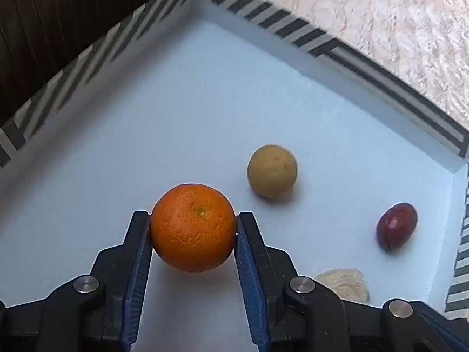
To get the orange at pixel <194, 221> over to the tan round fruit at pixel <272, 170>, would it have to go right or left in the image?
Right
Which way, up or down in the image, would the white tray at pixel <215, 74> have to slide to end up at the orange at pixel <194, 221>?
Down
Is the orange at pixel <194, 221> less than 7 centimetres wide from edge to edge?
Yes
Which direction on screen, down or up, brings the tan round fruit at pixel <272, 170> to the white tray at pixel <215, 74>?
Up
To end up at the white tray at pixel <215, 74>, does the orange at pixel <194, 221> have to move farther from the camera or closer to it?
Farther
